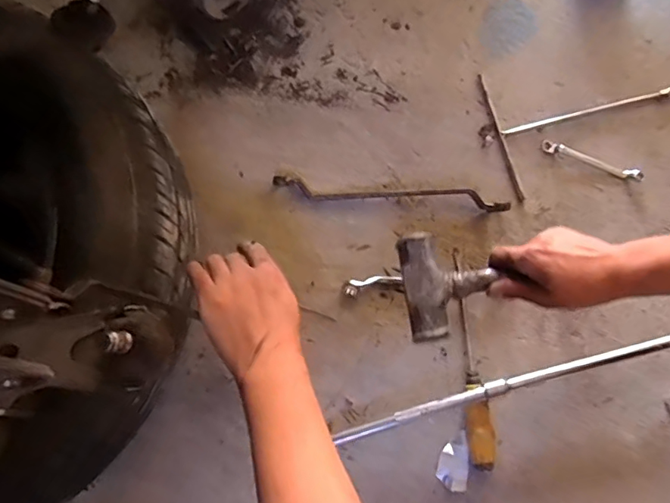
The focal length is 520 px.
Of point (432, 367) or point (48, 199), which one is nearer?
point (48, 199)

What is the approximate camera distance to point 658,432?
60.5cm

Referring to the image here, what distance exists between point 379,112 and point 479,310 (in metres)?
0.300

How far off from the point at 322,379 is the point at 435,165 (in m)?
0.317

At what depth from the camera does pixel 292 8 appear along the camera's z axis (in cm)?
75.0

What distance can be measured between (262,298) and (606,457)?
0.461m

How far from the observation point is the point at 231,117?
2.333ft

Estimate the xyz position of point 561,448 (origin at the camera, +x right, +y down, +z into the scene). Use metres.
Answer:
(0.271, 0.235, 0.604)

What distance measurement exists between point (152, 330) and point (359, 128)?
1.465 ft

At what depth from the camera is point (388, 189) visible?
67.7cm

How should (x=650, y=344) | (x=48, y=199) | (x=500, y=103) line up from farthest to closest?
(x=500, y=103) → (x=650, y=344) → (x=48, y=199)

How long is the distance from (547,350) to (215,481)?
1.382 ft

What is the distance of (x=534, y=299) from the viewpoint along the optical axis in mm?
498

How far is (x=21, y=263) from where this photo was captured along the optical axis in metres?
0.479

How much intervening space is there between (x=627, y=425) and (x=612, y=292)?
0.815ft

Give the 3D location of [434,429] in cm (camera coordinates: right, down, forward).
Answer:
(11.7, 20.9, 60.4)

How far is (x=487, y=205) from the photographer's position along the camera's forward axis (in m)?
0.648

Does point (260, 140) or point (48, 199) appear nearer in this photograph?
point (48, 199)

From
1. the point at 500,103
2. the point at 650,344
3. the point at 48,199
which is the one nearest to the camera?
the point at 48,199

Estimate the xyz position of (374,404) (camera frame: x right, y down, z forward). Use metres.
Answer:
(0.047, 0.181, 0.612)

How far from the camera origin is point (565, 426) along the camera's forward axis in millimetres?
611

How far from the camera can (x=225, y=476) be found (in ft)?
1.945

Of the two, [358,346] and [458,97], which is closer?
[358,346]
